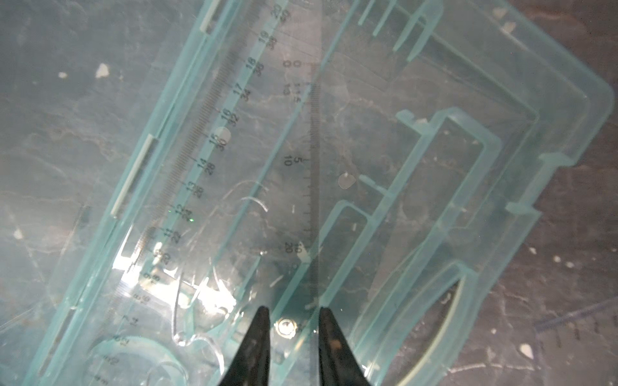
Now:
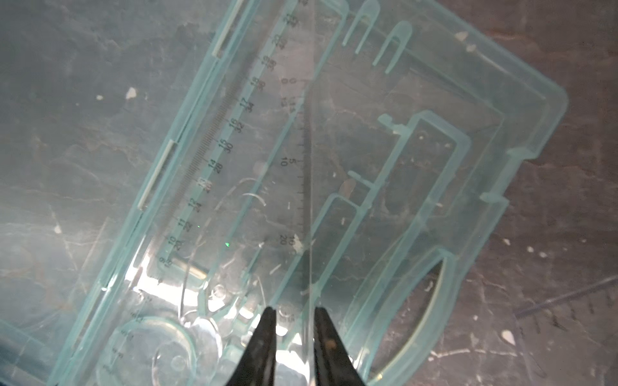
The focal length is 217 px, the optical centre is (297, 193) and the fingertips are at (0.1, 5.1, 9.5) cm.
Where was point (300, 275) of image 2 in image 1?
[305, 287]
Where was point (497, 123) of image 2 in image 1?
[530, 119]
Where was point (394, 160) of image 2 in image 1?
[414, 162]
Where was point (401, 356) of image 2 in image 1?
[415, 372]
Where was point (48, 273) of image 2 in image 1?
[9, 285]
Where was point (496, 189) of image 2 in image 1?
[525, 199]
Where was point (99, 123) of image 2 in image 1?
[63, 107]
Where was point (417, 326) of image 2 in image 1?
[432, 341]
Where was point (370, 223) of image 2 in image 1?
[385, 229]
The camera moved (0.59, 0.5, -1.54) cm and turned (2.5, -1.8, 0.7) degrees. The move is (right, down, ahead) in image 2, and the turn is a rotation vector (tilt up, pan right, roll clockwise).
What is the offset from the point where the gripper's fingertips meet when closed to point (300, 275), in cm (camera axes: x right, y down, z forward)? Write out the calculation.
In image 1: (305, 287)
Lens distortion: small
Corrected for the turn = (305, 287) rotated by (-2.5, 1.8, -0.7) degrees = (313, 298)
Disparity in y = 298 - 275 = 23 px
Pixels from centre = 298 - 193 = 105 px
Depth = (focal length · move down - pixels from centre · move ahead) / disparity = (217 · 0.5 - 105 · (-1.54)) / 23 = (108.5 - (-161.7)) / 23 = 270.2 / 23 = 11.7 cm
Right of the camera ≈ 0.1 cm
Down from the camera ≈ 4.1 cm
From the fingertips = (right, down, depth) - fingertips = (0.1, 4.1, 11.7) - (0.1, 5.1, 9.5) = (0.0, -1.0, 2.2) cm
Would the fingertips close on that exact spot? no
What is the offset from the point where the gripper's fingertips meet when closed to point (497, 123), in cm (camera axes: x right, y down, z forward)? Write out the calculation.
In image 1: (530, 119)
Lens distortion: small
Corrected for the turn = (530, 119) rotated by (-2.5, 1.8, -0.7) degrees = (541, 124)
Disparity in x = 541 - 497 = 44 px
Pixels from centre = 541 - 297 = 244 px
Depth = (focal length · move right - pixels from centre · move ahead) / disparity = (217 · 0.59 - 244 · (-1.54)) / 44 = (128.03 - (-375.76)) / 44 = 503.79 / 44 = 11.4 cm
Right of the camera ≈ 10.5 cm
Down from the camera ≈ -3.5 cm
From the fingertips = (right, down, depth) - fingertips = (10.5, -3.5, 11.4) - (0.1, 5.1, 9.5) = (10.4, -8.6, 1.9) cm
Would the fingertips close on that exact spot? no
